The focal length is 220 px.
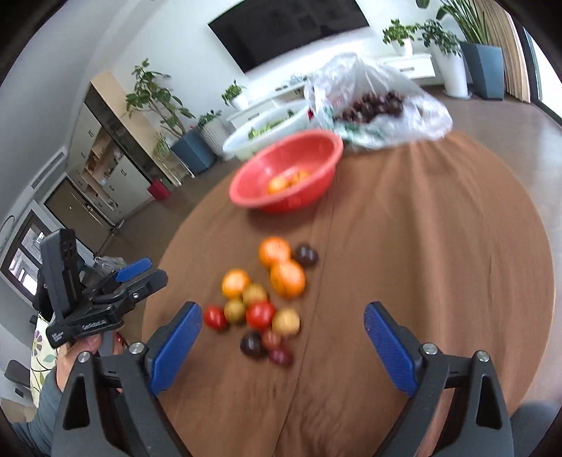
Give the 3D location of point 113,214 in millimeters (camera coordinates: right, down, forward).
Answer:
(-3913, -684, 3849)

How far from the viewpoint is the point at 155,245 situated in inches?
73.27

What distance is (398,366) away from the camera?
66 millimetres

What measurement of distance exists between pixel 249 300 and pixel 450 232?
227 mm

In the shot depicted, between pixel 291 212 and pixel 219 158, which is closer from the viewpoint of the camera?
pixel 291 212

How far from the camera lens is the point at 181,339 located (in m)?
0.084

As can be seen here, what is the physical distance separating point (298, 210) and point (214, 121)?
2.219 meters

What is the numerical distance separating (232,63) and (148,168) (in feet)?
6.756

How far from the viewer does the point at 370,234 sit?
0.226 meters

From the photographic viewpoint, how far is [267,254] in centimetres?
23.8

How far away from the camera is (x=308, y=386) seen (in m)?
0.156

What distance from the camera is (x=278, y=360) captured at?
0.542 ft

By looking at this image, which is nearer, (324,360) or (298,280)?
(324,360)

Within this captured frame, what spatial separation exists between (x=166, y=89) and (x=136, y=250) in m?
1.972

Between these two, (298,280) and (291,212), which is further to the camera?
(291,212)

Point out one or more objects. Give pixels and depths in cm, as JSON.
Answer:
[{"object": "brown counter", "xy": [439, 246], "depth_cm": 17.0}, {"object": "plastic bag", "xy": [415, 115], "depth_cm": 21.1}]

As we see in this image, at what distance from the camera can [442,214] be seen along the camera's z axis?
0.190 metres

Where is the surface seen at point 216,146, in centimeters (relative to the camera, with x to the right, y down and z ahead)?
(-73.1, -109.9, 217.0)
